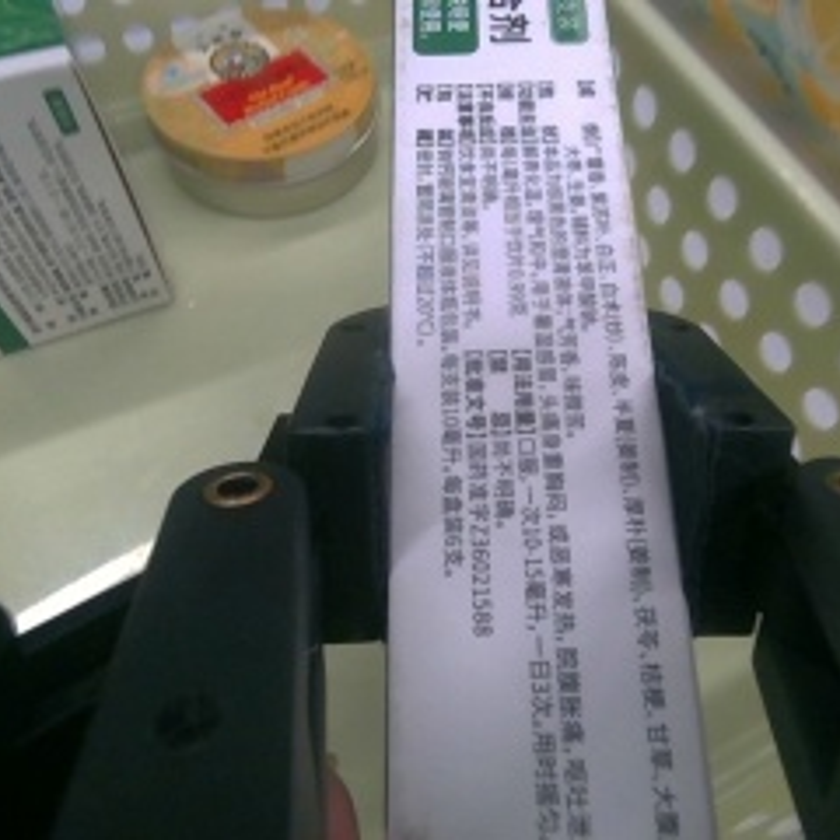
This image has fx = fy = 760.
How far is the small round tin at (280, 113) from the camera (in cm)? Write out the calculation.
Real span ≈ 6.6 cm
Edges: (148, 113), (372, 113)
Span in pixels = 372 − 148 = 224 px
Depth = focal length × real span ÷ span in pixels = 760 × 6.6 ÷ 224 = 22.4 cm
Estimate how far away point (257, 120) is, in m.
0.223
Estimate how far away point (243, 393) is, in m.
0.204
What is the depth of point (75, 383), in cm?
20.2
